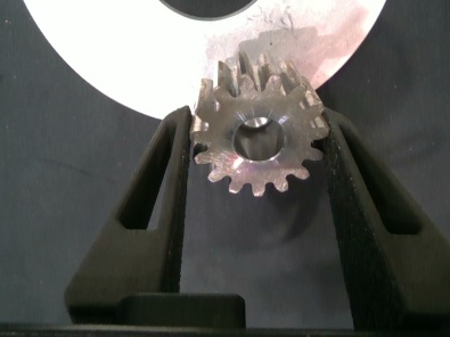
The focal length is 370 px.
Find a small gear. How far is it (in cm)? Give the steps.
Position in the image: (258, 126)
Edge pixels: (196, 112), (314, 139)
Size in pixels = sqrt((314 - 196)^2 + (139 - 112)^2) = 121 px
True size: about 3.6 cm
Distance = focal length * true size / size in pixels = 370 * 3.6 / 121 = 11.0 cm
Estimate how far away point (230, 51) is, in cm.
14.9
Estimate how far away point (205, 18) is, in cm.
14.5
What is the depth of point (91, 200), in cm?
18.3
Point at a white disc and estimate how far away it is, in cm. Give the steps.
Position in the image: (144, 50)
Edge pixels: (37, 22), (373, 22)
Size in pixels = 373 - 37 = 336 px
True size: about 13.1 cm
Distance = focal length * true size / size in pixels = 370 * 13.1 / 336 = 14.4 cm
